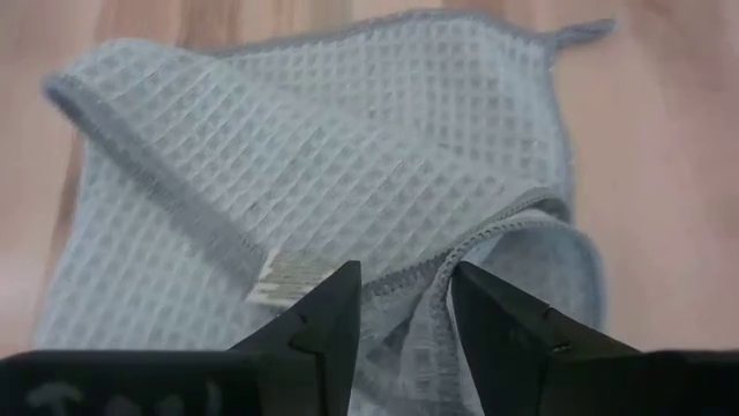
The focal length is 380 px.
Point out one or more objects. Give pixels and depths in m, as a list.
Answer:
- folded hem (485, 236): 0.128 m

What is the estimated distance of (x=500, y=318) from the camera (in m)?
0.074

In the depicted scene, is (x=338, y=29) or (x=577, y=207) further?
(x=338, y=29)

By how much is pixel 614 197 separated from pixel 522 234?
0.166 feet

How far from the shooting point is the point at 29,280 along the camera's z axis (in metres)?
0.158

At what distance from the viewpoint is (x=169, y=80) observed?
0.151m

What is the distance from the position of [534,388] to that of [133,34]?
228 mm

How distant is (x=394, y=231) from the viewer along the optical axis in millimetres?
133

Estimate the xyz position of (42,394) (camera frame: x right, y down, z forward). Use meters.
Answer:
(-0.032, 0.018, 0.036)

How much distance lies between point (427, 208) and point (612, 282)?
0.263ft

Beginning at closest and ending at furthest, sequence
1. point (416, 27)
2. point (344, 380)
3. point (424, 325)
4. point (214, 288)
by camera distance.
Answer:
1. point (344, 380)
2. point (424, 325)
3. point (214, 288)
4. point (416, 27)

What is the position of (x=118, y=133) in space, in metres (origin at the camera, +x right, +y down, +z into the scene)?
(-0.099, -0.030, 0.146)

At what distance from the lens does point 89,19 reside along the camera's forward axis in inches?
7.57

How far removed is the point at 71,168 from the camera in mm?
171

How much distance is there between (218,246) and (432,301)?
0.083m

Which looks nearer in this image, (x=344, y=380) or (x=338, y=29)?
(x=344, y=380)

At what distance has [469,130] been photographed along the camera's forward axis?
155 millimetres

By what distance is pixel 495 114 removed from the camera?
6.12 inches
